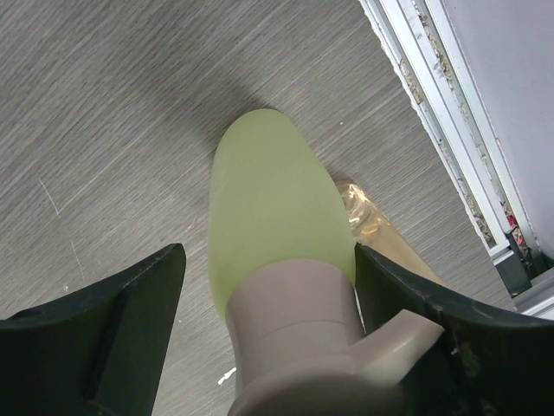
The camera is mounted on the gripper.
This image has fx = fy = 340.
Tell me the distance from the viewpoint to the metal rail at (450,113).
10.7 inches
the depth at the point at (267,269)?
4.3 inches
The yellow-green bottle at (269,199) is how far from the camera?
5.1 inches
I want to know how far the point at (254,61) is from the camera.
8.2 inches
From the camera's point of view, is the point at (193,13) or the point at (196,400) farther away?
the point at (196,400)
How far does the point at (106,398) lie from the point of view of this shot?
3.3 inches
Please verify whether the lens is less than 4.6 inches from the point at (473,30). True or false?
false
